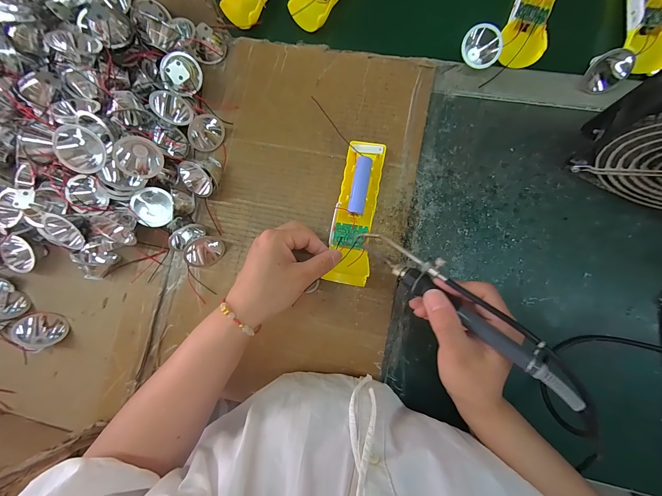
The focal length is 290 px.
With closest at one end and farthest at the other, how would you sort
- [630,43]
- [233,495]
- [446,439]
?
[233,495] < [446,439] < [630,43]

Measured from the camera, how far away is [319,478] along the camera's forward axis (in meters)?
0.184

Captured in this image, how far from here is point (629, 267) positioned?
0.294 metres

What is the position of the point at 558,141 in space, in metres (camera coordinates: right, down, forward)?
(0.247, -0.116, 0.313)

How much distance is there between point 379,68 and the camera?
13.32 inches

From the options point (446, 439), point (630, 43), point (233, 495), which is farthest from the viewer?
point (630, 43)

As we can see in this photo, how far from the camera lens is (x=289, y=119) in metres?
0.350

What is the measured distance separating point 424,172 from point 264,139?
19.6 cm

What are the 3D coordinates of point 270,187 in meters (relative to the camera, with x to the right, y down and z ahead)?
(-0.074, -0.073, 0.348)

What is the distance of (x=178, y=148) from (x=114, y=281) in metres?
0.173

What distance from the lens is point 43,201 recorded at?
0.990ft

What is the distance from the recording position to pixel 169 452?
0.792 feet

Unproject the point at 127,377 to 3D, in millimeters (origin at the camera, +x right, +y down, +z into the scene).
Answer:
(-222, 142, 316)

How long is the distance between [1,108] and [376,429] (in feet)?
1.718

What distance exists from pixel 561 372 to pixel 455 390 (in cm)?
7.5

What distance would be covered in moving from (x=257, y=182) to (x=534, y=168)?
1.030 ft

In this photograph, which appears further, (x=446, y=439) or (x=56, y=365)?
(x=56, y=365)

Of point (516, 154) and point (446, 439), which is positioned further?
point (516, 154)

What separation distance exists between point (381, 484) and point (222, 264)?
263 millimetres

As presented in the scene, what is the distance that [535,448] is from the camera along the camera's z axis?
238 millimetres

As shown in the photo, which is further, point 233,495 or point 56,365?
point 56,365

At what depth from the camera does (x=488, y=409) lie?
0.235 metres

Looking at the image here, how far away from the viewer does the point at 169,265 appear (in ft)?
1.113
